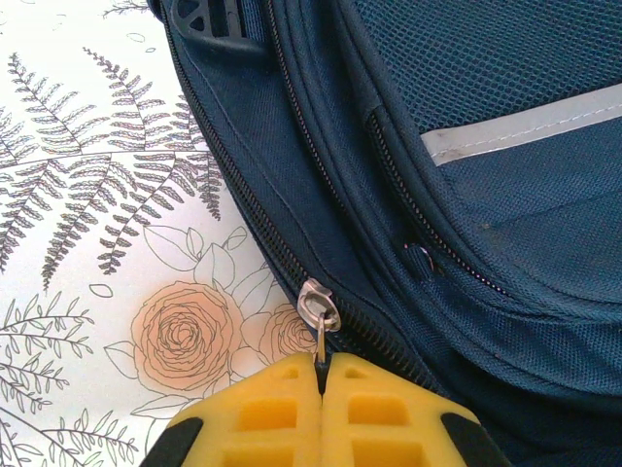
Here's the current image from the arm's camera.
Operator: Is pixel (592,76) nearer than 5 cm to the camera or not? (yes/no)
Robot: No.
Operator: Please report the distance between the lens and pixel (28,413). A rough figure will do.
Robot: 13 cm.
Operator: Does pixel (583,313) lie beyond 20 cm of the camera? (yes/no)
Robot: No.
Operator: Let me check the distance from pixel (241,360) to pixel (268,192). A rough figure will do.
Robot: 7 cm.
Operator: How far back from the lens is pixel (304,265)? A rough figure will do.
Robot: 10 cm.
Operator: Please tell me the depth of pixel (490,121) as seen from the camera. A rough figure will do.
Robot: 10 cm.
